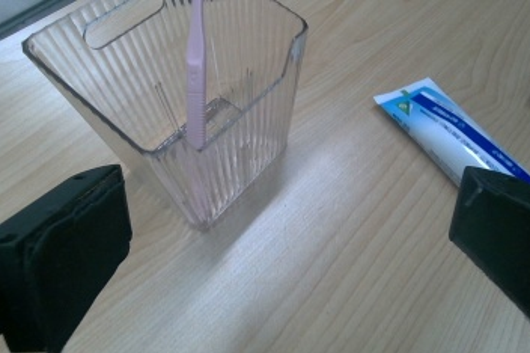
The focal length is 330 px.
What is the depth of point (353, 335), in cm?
19.6
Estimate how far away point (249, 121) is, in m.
0.18
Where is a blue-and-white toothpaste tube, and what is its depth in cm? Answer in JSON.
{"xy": [452, 139], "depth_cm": 23.4}
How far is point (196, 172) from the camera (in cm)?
17.1
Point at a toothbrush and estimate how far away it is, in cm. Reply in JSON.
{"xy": [194, 56], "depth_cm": 19.9}
